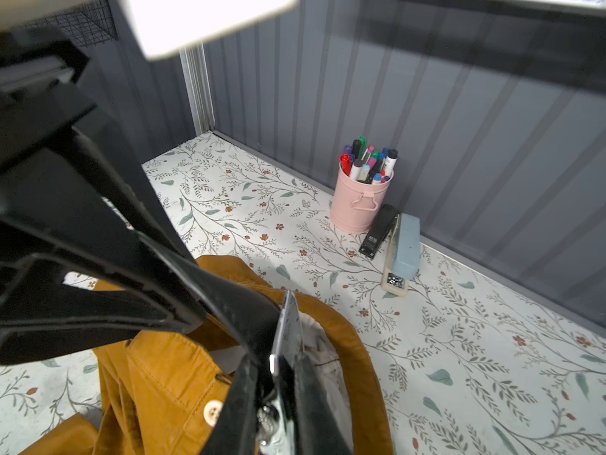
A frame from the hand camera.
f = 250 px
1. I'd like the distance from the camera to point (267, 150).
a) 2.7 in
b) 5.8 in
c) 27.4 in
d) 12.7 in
c)
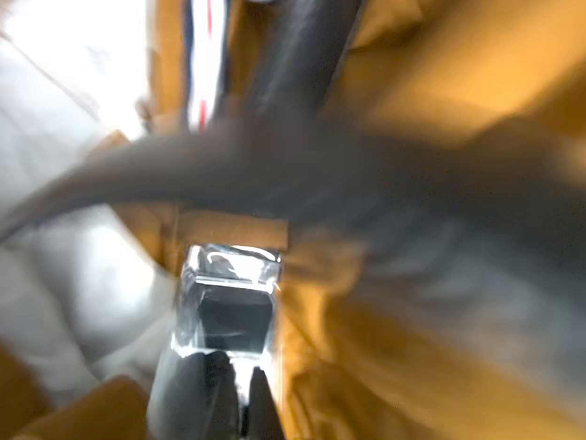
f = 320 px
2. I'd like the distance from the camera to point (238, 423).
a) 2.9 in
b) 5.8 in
a)
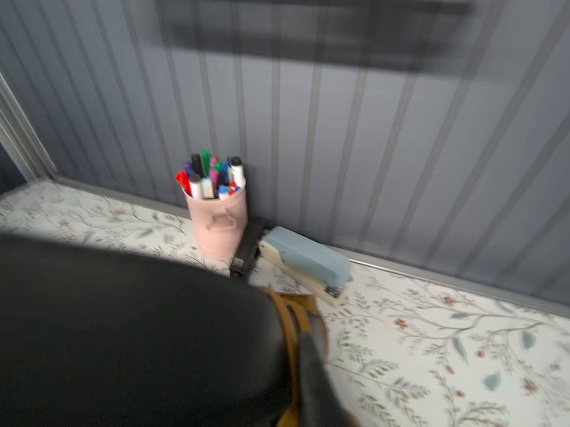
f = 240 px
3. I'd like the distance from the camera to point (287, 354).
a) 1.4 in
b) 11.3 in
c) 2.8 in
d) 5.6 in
c)
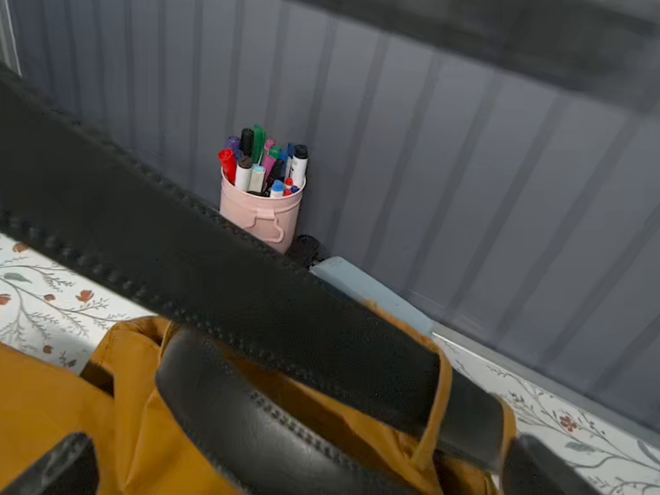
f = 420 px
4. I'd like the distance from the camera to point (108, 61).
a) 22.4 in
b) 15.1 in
a)
